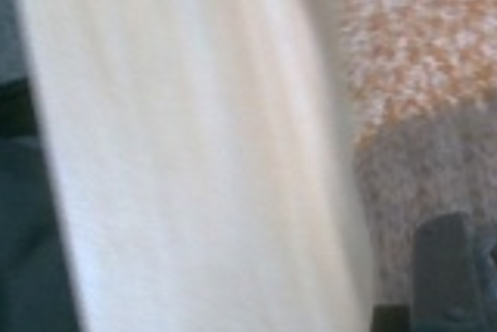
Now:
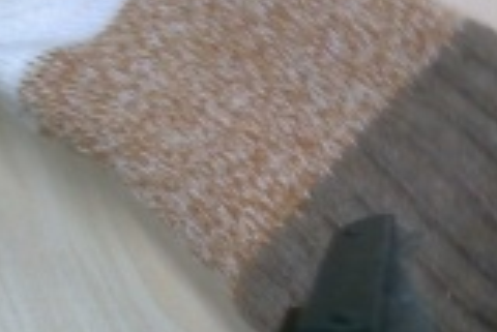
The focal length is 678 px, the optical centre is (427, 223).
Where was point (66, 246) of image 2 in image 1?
[250, 270]
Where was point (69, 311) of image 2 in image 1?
out of view
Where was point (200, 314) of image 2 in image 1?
out of view
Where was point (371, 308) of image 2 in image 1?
on the gripper
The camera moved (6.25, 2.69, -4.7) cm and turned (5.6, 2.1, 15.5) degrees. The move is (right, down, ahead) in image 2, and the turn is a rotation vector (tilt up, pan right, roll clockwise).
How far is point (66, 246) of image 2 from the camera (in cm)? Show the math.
Match in image 1: (250, 270)
Lens distortion: small
Without the rotation = (250, 270) rotated by (-5.6, -2.1, -15.5) degrees = (249, 388)
Shift in x = 249 − 66 = 183 px
Pixels from centre = 249 − 427 = -178 px
Depth = (focal length × move right − pixels from centre × move ahead) / shift = (678 × 6.25 − (-178) × (-4.7)) / 183 = (4237.5 − 836.6) / 183 = 3400.9 / 183 = 18.6 cm
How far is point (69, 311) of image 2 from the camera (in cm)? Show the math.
Match in image 1: out of view, so can't triangulate
Depth by eye ≈ 17.7 cm
